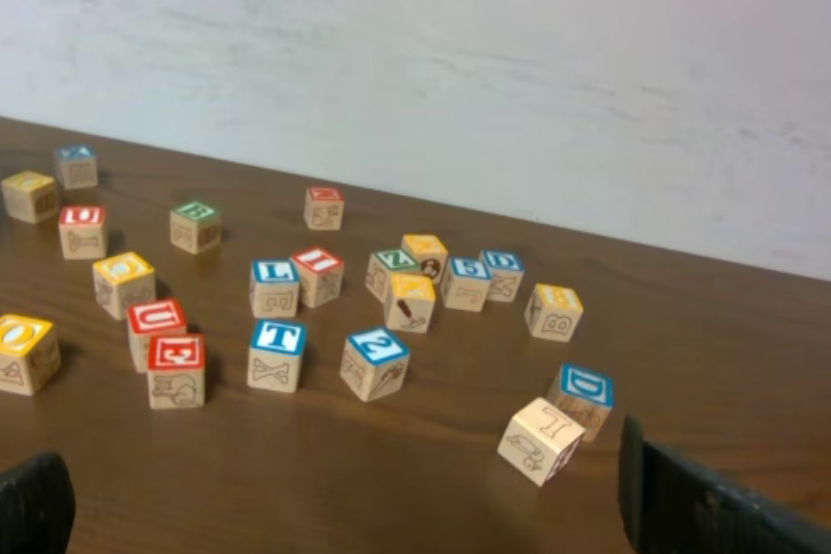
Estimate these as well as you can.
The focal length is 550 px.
Prompt: Along the gripper's pointing direction, would the yellow block at 122,268 lie beyond a 63 centimeters advance? Answer yes or no.
Response: No.

Prompt: Which way is the yellow block at 122,268 from the gripper, left or right? Tell me briefly.
Response: To center on the yellow block at 122,268, the arm must translate left.

Prompt: gap between jaw tips and the pale block at 275,351? Answer in cm. Tell me briefly.
Response: The distance from the fingertips to the pale block at 275,351 is 21.8 centimeters.

